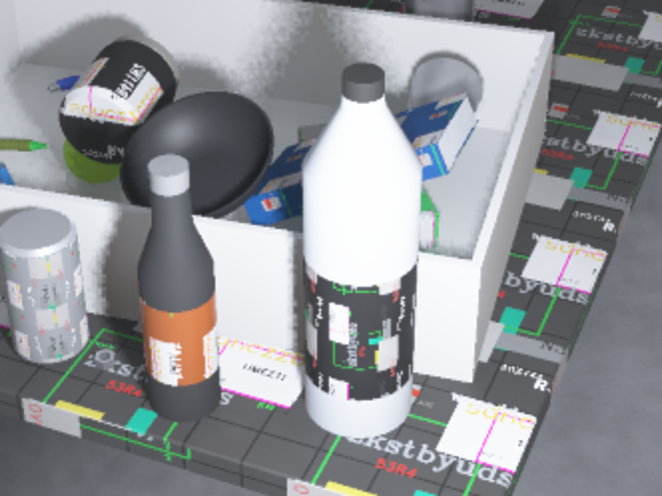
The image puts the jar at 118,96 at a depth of 136 cm.
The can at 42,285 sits 122 cm from the camera.
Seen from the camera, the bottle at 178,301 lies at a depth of 114 cm.
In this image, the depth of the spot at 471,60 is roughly 153 cm.
